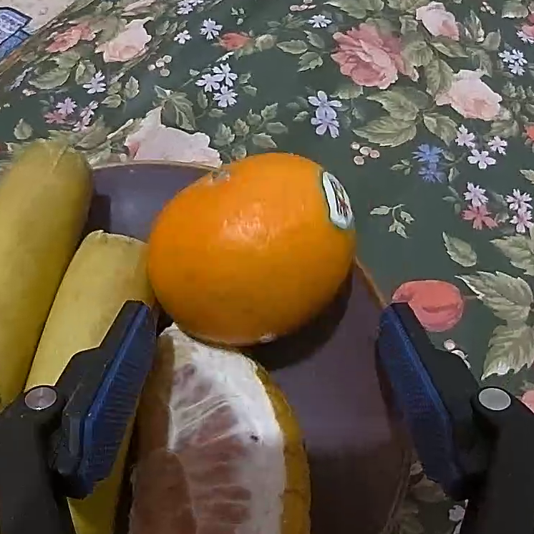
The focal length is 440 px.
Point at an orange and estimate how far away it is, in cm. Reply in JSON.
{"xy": [250, 250], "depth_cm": 11.0}
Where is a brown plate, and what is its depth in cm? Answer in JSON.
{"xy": [326, 367], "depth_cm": 12.8}
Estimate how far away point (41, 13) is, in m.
0.682
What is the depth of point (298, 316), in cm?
11.6
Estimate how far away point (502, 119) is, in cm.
22.2
